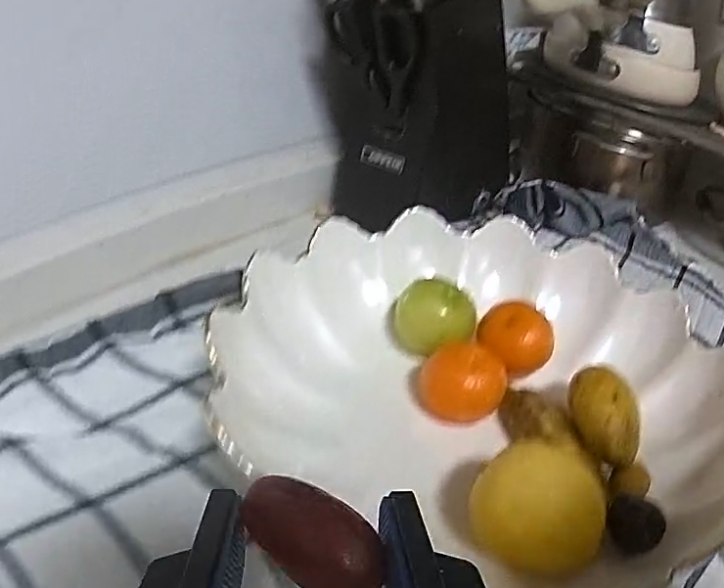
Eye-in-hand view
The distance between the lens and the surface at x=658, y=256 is 515mm.
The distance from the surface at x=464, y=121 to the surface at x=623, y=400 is 285mm.
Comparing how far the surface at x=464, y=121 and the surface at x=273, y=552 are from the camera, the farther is the surface at x=464, y=121.
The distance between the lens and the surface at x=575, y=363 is 368mm.
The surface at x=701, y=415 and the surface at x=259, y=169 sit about 383mm from each other.
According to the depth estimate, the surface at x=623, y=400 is 272mm from the camera.
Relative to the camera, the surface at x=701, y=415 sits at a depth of 294mm.
